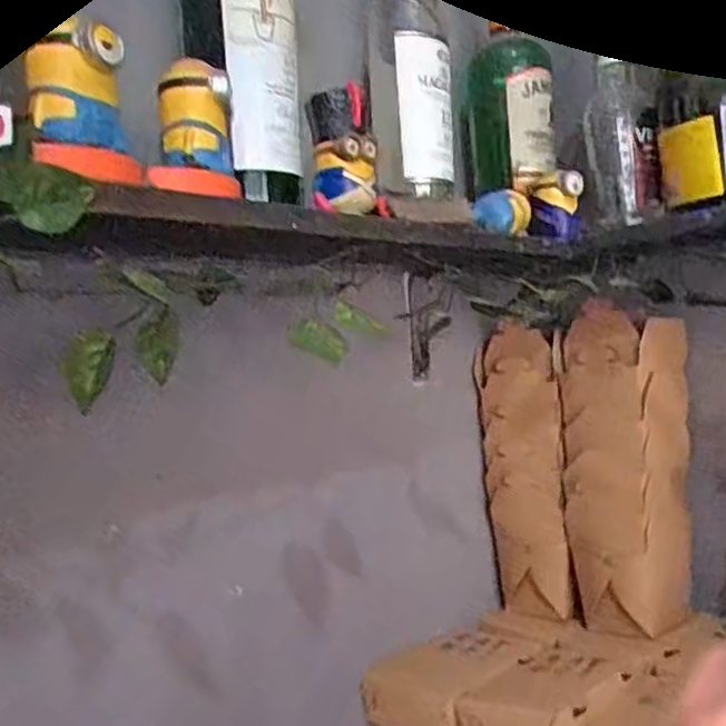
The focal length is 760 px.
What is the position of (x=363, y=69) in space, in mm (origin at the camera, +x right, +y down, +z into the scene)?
(0, -256, 661)

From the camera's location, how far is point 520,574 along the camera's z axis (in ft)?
2.494

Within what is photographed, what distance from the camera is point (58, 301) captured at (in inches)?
13.07

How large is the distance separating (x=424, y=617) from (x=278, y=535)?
19.8 cm

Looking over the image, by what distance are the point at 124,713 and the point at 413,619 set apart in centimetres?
28.1

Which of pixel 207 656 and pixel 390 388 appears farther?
pixel 390 388

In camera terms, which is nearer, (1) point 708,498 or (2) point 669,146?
(2) point 669,146

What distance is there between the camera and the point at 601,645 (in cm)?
67.9

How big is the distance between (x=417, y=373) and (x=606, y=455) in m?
0.191

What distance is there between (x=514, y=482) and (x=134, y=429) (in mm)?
433

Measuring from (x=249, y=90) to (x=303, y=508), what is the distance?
0.323 meters

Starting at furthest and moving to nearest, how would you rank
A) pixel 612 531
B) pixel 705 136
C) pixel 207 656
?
pixel 612 531 → pixel 705 136 → pixel 207 656

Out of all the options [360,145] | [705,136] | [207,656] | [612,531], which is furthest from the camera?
[612,531]

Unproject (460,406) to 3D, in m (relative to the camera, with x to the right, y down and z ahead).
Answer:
(0.097, 0.044, 0.759)

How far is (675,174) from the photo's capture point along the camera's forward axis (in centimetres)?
66.2

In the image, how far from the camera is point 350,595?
2.170 feet

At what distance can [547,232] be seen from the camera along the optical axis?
0.692 m

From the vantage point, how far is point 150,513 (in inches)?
19.25

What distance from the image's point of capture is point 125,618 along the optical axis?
50.0 centimetres

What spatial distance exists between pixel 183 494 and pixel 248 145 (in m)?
0.236

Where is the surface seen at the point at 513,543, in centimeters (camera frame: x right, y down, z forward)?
(15.1, 18.1, 76.0)

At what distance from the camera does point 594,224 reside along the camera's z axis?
69.8 cm
